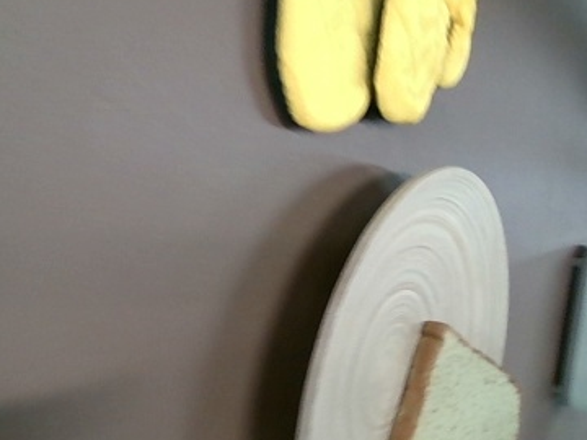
farther from lens, point (22, 413) or the pale wooden plate at (397, 315):
pale wooden plate at (397, 315)
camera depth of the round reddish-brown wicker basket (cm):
no round reddish-brown wicker basket visible
camera-nearest of point (494, 13) and point (245, 356):
point (245, 356)
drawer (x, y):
no drawer in this image
